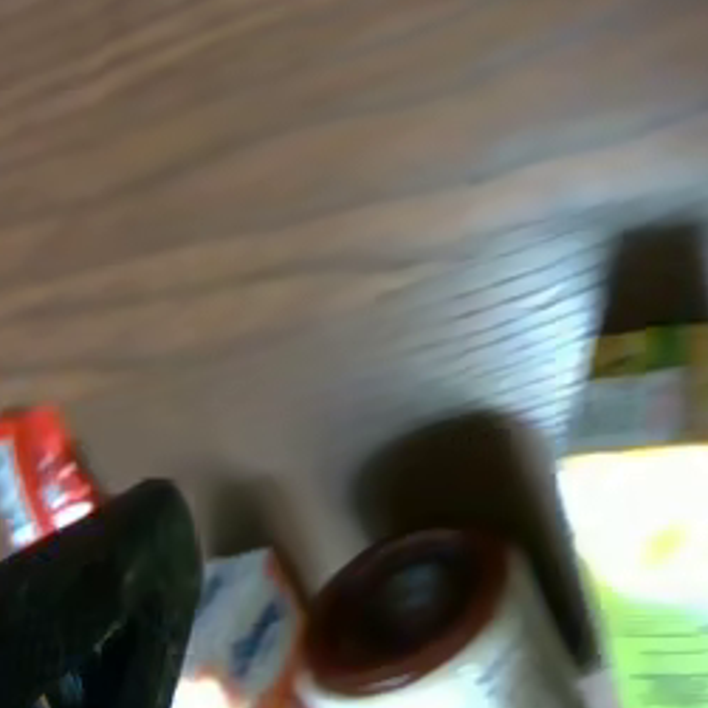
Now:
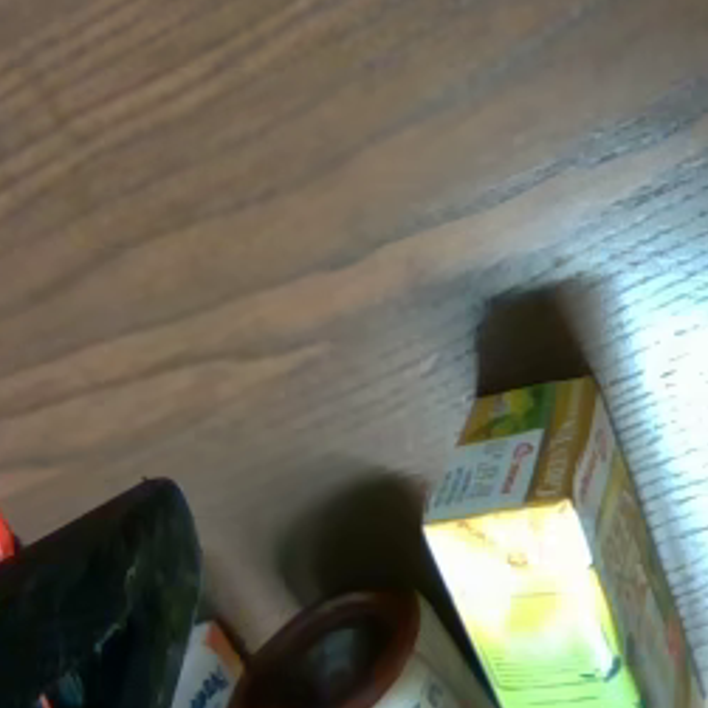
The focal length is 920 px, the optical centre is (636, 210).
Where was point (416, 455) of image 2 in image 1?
[519, 390]
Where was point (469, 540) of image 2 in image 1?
[602, 475]
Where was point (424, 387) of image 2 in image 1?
[540, 319]
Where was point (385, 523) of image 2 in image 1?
[474, 459]
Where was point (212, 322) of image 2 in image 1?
[322, 232]
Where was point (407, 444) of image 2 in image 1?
[511, 378]
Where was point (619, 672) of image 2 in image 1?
out of view
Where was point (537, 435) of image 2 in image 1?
[673, 376]
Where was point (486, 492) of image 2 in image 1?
[625, 427]
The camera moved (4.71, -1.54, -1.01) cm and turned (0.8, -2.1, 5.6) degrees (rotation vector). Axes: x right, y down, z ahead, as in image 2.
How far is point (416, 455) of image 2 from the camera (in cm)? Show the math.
Same point in image 1: (519, 390)
Lens distortion: small
With the camera's turn undone = (519, 390) rotated by (-0.8, 2.1, -5.6) degrees = (571, 412)
Parallax in x = 571 - 416 = 155 px
Pixels from centre = 571 - 636 = -65 px
Depth = (focal length × move right - pixels from centre × move ahead) / parallax = (920 × 4.71 - (-65) × (-1.01)) / 155 = (4333.2 - 65.65) / 155 = 4267.55 / 155 = 27.5 cm
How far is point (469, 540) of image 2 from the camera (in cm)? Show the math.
Same point in image 1: (602, 475)
Lens distortion: small
With the camera's turn undone = (602, 475) rotated by (-0.8, 2.1, -5.6) degrees = (662, 489)
Parallax in x = 662 - 469 = 193 px
Pixels from centre = 662 - 636 = 26 px
Depth = (focal length × move right - pixels from centre × move ahead) / parallax = (920 × 4.71 - 26 × (-1.01)) / 193 = (4333.2 - (-26.26)) / 193 = 4359.46 / 193 = 22.6 cm
